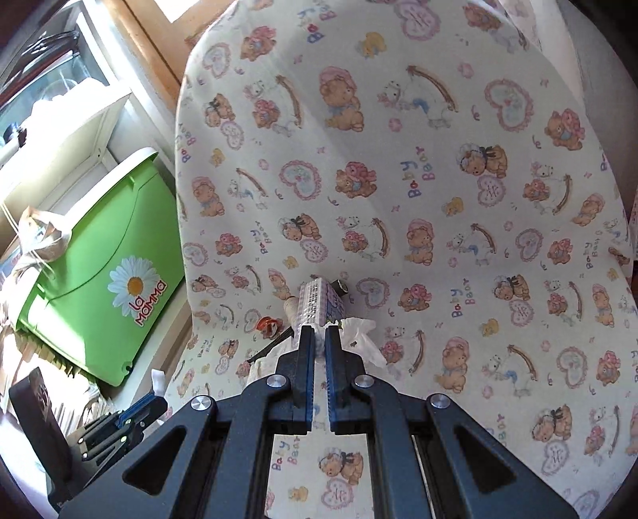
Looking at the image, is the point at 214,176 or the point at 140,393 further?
the point at 140,393

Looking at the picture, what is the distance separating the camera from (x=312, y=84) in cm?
12.7

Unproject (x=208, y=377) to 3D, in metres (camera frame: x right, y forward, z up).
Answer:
(-0.145, 0.276, -0.142)

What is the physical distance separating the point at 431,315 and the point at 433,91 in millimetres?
181

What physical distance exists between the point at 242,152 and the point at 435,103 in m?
0.15

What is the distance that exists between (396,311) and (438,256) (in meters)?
0.07

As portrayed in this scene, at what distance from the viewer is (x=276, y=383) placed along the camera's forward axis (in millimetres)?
74

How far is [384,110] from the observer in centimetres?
12.9

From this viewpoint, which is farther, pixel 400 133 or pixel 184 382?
pixel 184 382

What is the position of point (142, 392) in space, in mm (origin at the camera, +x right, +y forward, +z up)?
(-306, 301, -213)

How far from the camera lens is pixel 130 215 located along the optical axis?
0.34 metres

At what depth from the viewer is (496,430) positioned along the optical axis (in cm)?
10.9

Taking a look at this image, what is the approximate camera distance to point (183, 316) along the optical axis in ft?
1.31

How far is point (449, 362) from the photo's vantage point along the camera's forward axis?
166mm

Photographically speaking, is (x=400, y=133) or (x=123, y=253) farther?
(x=123, y=253)

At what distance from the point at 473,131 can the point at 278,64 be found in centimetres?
13.7

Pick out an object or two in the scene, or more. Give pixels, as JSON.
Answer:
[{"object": "crumpled white tissue", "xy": [361, 337]}]

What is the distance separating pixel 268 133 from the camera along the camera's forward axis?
0.16m
